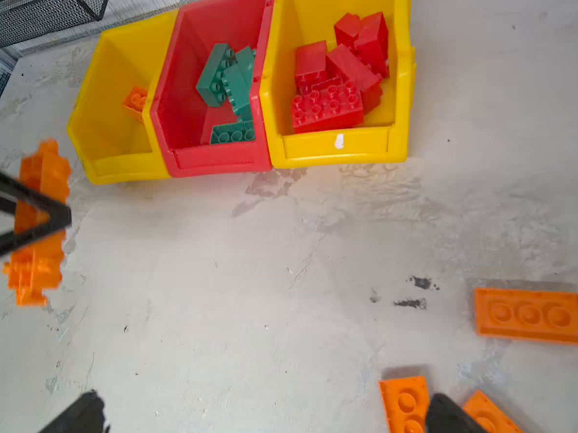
If the camera had to dodge the small orange brick at (403, 391), which way should it dodge, left or right?
Options: left | right
Answer:
left
Which of right or left would make the claim 'the small orange brick at (403, 391) isn't on the gripper's ___' the truth, judging by the camera view?
Options: right | left
Answer:
left
